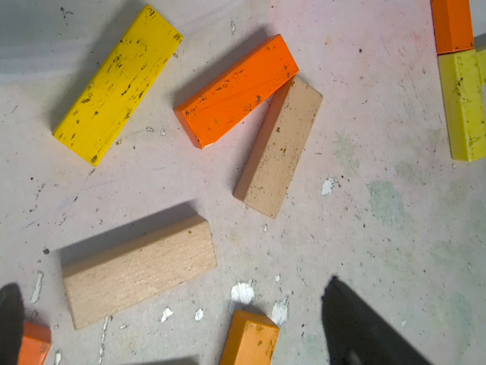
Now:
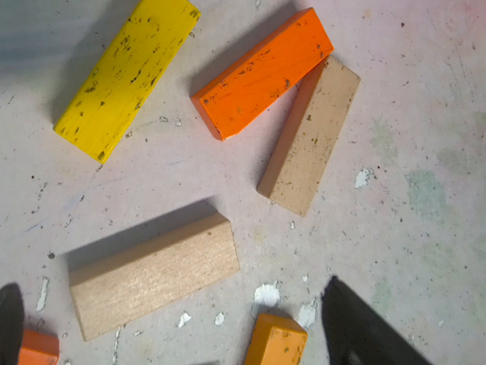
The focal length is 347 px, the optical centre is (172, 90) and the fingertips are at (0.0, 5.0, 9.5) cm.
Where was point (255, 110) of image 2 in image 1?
[231, 122]
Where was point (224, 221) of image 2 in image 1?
[203, 221]
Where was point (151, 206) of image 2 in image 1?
[138, 208]
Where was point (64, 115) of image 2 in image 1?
[62, 122]
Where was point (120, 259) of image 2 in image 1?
[109, 253]
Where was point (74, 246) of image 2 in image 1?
[67, 243]
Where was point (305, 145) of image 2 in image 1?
[275, 154]
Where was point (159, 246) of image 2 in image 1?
[144, 243]
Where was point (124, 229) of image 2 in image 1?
[113, 228]
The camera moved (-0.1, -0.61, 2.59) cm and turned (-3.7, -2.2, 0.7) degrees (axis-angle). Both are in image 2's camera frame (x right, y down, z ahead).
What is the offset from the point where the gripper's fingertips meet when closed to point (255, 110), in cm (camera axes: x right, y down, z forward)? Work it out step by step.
Match in image 1: (231, 122)
Lens distortion: small, but non-square pixels can throw off triangulation
Depth by eye ≈ 19.5 cm
Right of the camera = (x - centre x) × depth / focal length = (255 - 172) × 19.5 / 347 = 4.7 cm
Down from the camera = (y - centre y) × depth / focal length = (110 - 90) × 19.5 / 347 = 1.1 cm
From the fingertips = (right, down, depth) - fingertips = (4.7, 1.1, 19.5) - (0.0, 5.0, 9.5) = (4.7, -3.9, 10.0) cm
Would the fingertips close on that exact spot? no
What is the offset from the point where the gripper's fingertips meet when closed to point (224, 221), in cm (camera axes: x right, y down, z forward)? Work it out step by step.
Match in image 1: (203, 221)
Lens distortion: small
Without the rotation = (203, 221) rotated by (3.7, 2.2, -0.7) degrees = (217, 196)
Shift in y = 196 - 221 = -25 px
Pixels from centre = 196 - 90 = 106 px
Depth = (focal length × move down - pixels from centre × move ahead) / shift = (347 × (-0.61) - 106 × 2.59) / (-25) = (-211.67 - 274.54) / (-25) = -486.21 / (-25) = 19.4 cm
Right of the camera ≈ 2.9 cm
Down from the camera ≈ 6.9 cm
From the fingertips = (right, down, depth) - fingertips = (2.9, 6.9, 19.4) - (0.0, 5.0, 9.5) = (2.9, 1.9, 9.9) cm
Would the fingertips close on that exact spot? no
